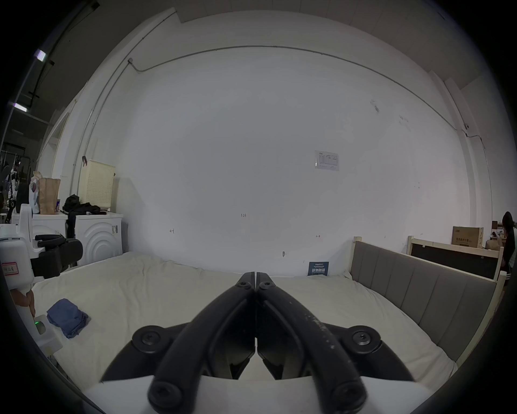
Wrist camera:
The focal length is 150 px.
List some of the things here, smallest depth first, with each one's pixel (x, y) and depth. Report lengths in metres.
- dark blue box: [319, 268], 1.154 m
- white paper sign: [324, 160], 1.195 m

